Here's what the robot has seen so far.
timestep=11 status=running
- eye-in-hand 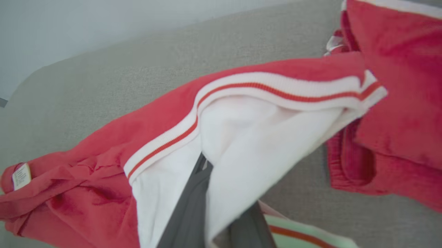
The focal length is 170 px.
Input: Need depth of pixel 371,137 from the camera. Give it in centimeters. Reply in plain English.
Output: Roughly 10.9 centimetres from the viewpoint.
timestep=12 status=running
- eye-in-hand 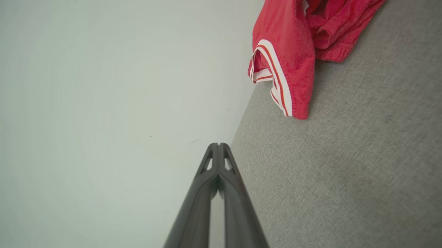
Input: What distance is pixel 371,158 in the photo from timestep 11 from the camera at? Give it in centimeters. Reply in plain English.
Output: Its depth is about 11.4 centimetres.
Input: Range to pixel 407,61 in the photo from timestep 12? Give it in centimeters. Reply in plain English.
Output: Roughly 12.5 centimetres.
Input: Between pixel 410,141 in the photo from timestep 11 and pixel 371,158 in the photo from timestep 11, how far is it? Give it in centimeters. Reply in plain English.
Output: Approximately 2.4 centimetres.
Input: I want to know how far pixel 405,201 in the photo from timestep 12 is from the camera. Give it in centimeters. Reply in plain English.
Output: Approximately 10.7 centimetres.
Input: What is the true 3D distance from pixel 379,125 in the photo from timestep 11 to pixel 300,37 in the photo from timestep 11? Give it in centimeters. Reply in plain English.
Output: 13.1 centimetres or so.
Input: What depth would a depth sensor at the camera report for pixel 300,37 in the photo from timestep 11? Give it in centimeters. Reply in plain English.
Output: That's 19.3 centimetres.
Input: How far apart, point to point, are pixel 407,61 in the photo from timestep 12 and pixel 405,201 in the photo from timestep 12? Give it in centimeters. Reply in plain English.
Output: Around 10.5 centimetres, point to point.
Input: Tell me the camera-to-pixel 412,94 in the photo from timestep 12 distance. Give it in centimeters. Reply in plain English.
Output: The camera is 11.8 centimetres from pixel 412,94 in the photo from timestep 12.
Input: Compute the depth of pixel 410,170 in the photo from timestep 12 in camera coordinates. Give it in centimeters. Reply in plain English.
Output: 10.8 centimetres.
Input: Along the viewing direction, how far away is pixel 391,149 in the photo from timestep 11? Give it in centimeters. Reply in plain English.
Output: About 10.4 centimetres.
